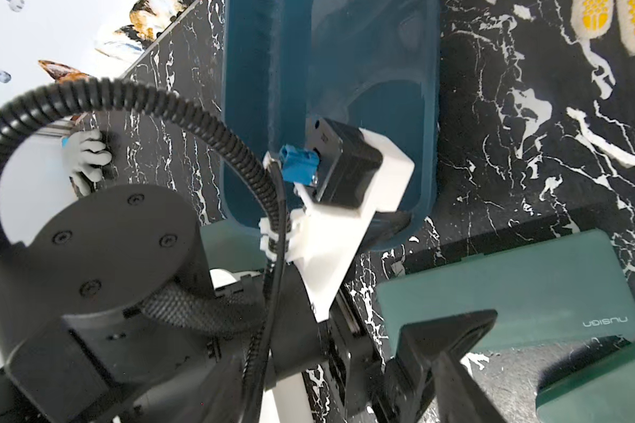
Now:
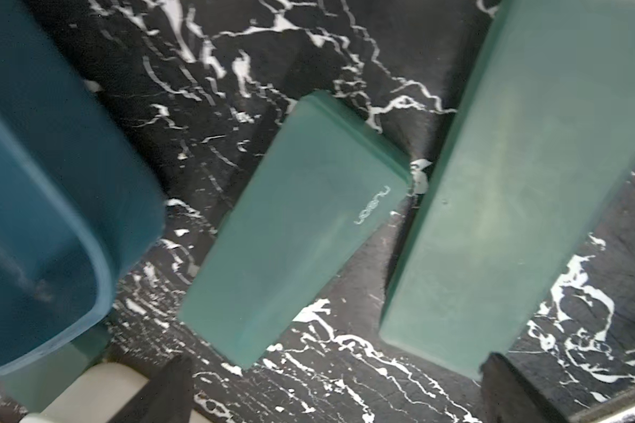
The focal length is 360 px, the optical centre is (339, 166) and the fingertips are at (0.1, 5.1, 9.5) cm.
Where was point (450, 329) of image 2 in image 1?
out of view
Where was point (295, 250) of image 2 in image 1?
[515, 309]
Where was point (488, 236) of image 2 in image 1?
out of view
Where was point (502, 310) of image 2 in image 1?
out of view
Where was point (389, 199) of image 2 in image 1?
[622, 327]
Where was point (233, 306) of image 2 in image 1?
[428, 312]
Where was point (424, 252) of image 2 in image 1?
[617, 379]
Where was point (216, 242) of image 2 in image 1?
[449, 266]
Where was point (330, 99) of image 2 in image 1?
[609, 241]
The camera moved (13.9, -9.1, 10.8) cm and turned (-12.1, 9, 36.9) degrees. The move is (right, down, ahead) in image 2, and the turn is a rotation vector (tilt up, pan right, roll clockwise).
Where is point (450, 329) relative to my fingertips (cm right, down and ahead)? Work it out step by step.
Match in image 1: out of view, so can't triangulate
Estimated depth ≈ 19.8 cm
Right of the camera ≈ 6.2 cm
Down from the camera ≈ 8.4 cm
From the fingertips = (right, down, depth) - fingertips = (6.2, 8.4, 19.8) - (0.1, 5.1, 9.5) = (6.1, 3.3, 10.3) cm
If I closed now, would that point be between the fingertips? no
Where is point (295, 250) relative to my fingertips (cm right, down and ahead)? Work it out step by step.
Match in image 1: (515, 309)
Lens distortion: small
With the camera's turn undone = (515, 309) rotated by (12.1, -9, -36.9) degrees = (471, 122)
Disparity in x = 471 - 295 = 176 px
Pixels from centre = 471 - 339 = 132 px
Depth = (focal length * move right - pixels from centre * move ahead) / disparity = (360 * 13.9 - 132 * 10.8) / 176 = (5004 - 1425.6) / 176 = 3578.4 / 176 = 20.3 cm
Right of the camera ≈ -2.4 cm
Down from the camera ≈ 4.4 cm
From the fingertips = (right, down, depth) - fingertips = (-2.4, 4.4, 20.3) - (0.1, 5.1, 9.5) = (-2.5, -0.7, 10.8) cm
If I closed now, would that point be between the fingertips? no
